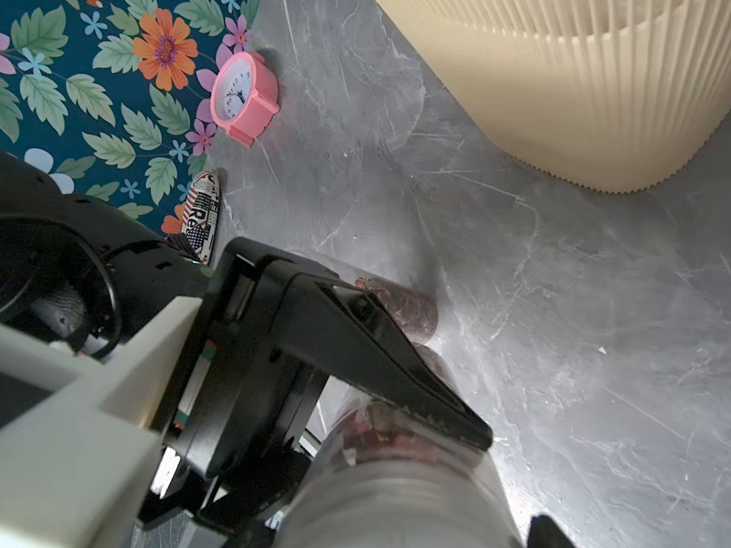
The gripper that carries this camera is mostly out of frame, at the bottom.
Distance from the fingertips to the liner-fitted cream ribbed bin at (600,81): two hundred five millimetres.
